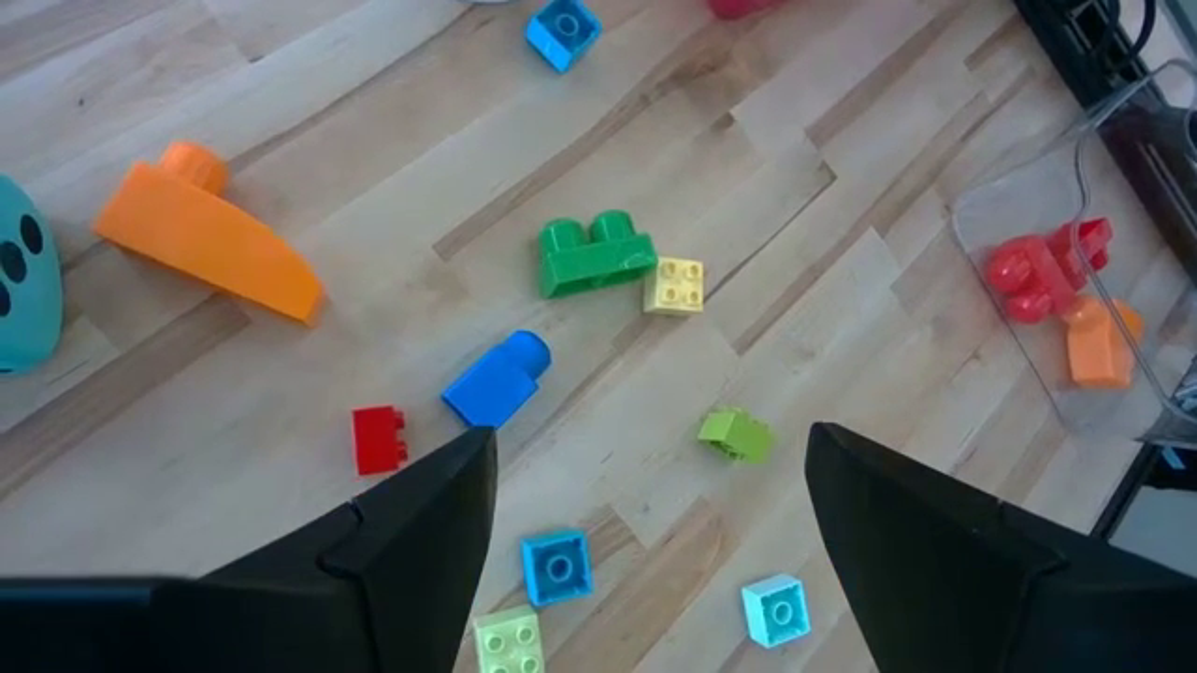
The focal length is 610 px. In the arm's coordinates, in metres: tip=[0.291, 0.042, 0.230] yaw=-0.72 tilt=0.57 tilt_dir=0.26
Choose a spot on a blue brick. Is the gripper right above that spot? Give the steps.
Blue brick: at (498, 380)
Where the gripper would land: (476, 426)
Error right in the image ≈ 0.007 m
Error up in the image ≈ 0.024 m
Image right, in the arm's axes = (cos(yaw), sin(yaw)) = (cos(-0.72), sin(-0.72)) = (0.752, -0.659)
Image up, in the arm's axes = (-sin(yaw), cos(yaw)) = (0.659, 0.752)
Move = error right × image right + error up × image up = 0.007 × (0.752, -0.659) + 0.024 × (0.659, 0.752) = (0.021, 0.013) m
Target = tip + move = (0.291, 0.042) + (0.021, 0.013) = (0.312, 0.055) m
Distance to move = √(0.021² + 0.013²) = 0.025 m
Lined up (within 0.02 m)? 0.025 ≥ 0.02, so no
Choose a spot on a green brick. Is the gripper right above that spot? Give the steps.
Green brick: at (597, 253)
Where the gripper would land: (476, 426)
Error right in the image ≈ 0.061 m
Error up in the image ≈ 0.096 m
Image right, in the arm's axes = (cos(yaw), sin(yaw)) = (cos(-0.72), sin(-0.72)) = (0.752, -0.659)
Image up, in the arm's axes = (-sin(yaw), cos(yaw)) = (0.659, 0.752)
Move = error right × image right + error up × image up = 0.061 × (0.752, -0.659) + 0.096 × (0.659, 0.752) = (0.109, 0.032) m
Target = tip + move = (0.291, 0.042) + (0.109, 0.032) = (0.400, 0.074) m
Distance to move = √(0.109² + 0.032²) = 0.114 m
Lined up (within 0.02 m)? 0.114 ≥ 0.02, so no
